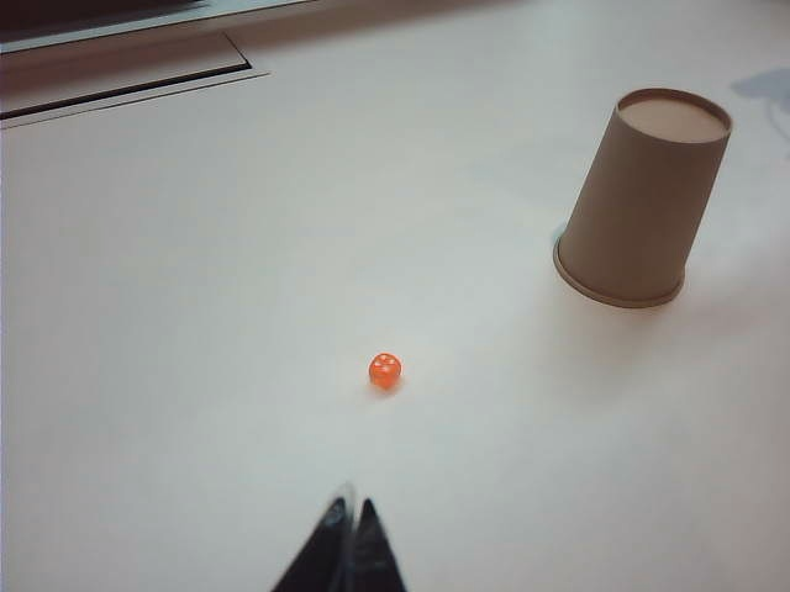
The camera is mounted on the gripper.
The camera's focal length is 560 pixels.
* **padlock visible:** No.
